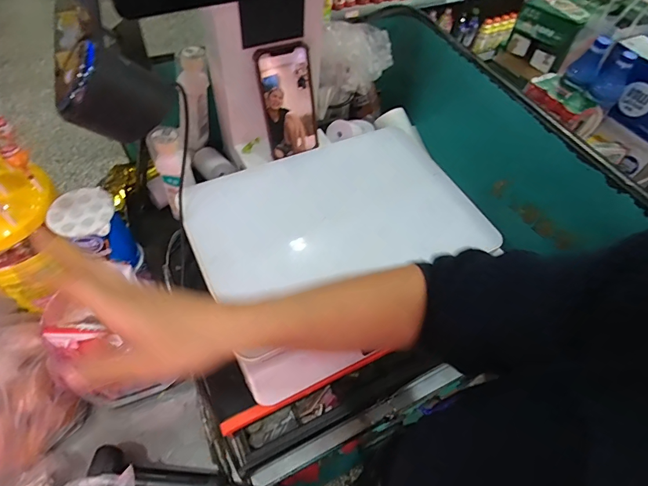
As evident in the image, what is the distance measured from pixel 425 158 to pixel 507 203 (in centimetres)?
16.5

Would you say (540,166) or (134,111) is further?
(540,166)

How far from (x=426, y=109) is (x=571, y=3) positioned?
3.518 feet

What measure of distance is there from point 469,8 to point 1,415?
2728 millimetres

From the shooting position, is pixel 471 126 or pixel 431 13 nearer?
pixel 471 126

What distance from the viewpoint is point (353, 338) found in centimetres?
33.6

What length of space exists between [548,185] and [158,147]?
0.53 meters

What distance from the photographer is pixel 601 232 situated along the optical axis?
507mm

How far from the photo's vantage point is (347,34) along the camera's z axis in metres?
0.58

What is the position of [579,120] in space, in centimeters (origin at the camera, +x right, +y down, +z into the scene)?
(77.9, -37.2, 120.1)

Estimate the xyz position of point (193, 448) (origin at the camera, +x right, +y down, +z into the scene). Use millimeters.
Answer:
(-175, 276, 530)

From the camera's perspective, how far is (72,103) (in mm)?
339

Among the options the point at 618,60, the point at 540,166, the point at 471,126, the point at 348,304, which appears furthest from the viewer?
the point at 618,60

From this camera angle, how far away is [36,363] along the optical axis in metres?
0.47

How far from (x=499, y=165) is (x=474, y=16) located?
7.248ft

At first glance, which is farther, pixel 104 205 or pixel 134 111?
pixel 104 205

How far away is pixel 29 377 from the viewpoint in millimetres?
460

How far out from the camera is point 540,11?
1.34 meters

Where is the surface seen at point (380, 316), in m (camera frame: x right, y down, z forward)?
(0.047, 0.062, 0.332)

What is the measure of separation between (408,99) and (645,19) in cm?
111.4

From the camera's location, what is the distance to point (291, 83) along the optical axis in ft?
1.74

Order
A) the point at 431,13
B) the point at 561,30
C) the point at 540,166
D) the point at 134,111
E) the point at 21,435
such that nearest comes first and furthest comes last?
the point at 134,111 < the point at 21,435 < the point at 540,166 < the point at 561,30 < the point at 431,13

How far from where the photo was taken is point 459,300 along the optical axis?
338mm
